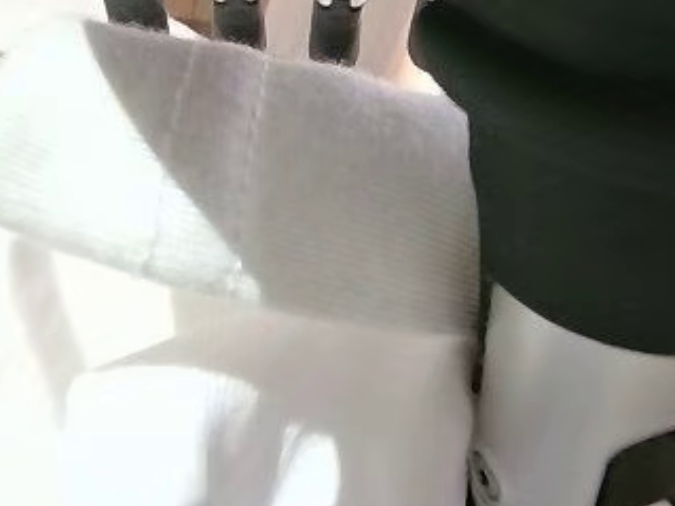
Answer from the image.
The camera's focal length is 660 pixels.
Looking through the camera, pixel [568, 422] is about 3 inches away.
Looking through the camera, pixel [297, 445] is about 4 inches away.
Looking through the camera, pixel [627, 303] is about 3 inches away.
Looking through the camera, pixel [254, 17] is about 7 inches away.
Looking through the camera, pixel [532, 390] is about 3 inches away.
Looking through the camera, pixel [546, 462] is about 3 inches away.
